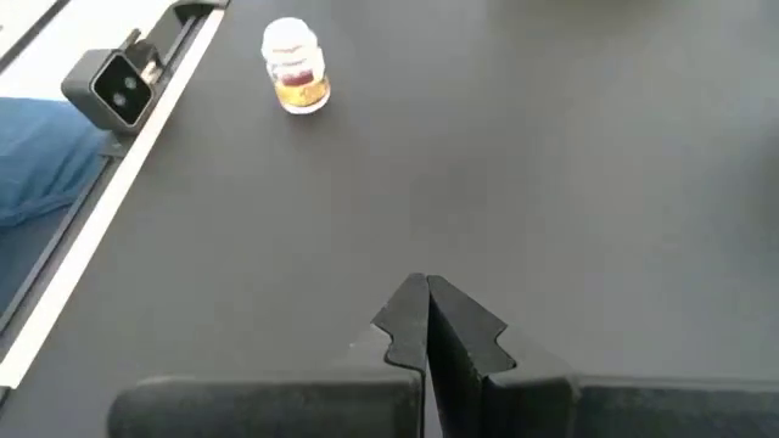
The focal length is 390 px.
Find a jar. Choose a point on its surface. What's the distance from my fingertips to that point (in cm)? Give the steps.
Where the fingertips would meet: at (429, 287), depth ≈ 10.9 cm
Jar: at (293, 56), depth ≈ 27.1 cm
Ahead = object depth - fingertip depth = 27.1 - 10.9 = 16.2 cm
Right of the fingertips ≈ -7.8 cm
Down from the fingertips ≈ -13.2 cm
Straight-line distance = √(ahead² + right² + down²) = √(16.2² + (-7.8)² + (-13.2)²) = 22.3 cm
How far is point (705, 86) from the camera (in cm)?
30.6
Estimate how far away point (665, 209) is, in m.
0.256
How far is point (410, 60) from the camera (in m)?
0.337
